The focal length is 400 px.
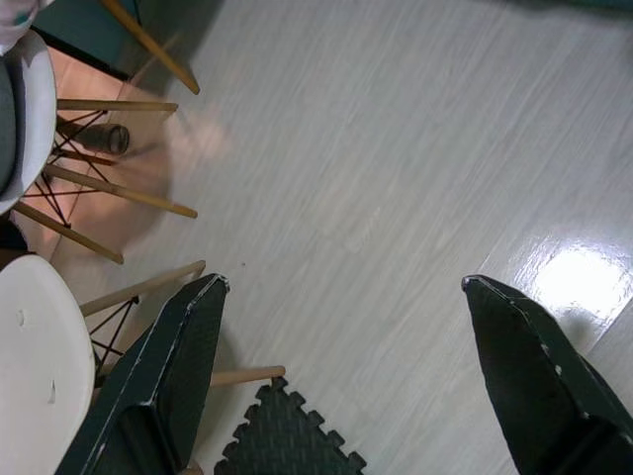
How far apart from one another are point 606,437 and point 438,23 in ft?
2.767

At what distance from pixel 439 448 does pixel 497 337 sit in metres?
0.663

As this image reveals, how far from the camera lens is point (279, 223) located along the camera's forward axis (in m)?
0.916

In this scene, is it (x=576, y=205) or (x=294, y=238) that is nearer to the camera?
(x=576, y=205)

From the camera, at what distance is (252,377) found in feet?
2.664

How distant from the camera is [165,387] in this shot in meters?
0.069

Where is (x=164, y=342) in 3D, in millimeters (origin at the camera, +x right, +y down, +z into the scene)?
(-30, 20, 77)

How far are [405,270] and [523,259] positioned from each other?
0.196m

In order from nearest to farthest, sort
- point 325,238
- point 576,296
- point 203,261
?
point 576,296 → point 325,238 → point 203,261

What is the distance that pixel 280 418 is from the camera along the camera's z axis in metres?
0.838

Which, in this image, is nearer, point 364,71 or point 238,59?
point 364,71

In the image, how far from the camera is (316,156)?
2.896 feet

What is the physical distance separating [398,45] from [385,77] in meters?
0.069

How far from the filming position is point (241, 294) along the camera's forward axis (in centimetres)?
95.4

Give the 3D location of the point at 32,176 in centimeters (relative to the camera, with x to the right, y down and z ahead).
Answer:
(-56.4, -12.0, 78.2)

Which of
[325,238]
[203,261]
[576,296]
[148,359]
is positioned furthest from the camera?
[203,261]

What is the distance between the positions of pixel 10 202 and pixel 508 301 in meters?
0.953

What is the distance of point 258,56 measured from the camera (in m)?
1.030

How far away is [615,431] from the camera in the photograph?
0.216 ft

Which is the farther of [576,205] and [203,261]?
[203,261]

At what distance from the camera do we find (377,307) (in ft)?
2.470

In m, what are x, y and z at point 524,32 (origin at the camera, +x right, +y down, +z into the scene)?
(0.343, -0.345, 0.673)

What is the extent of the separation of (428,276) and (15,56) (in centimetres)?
96.8
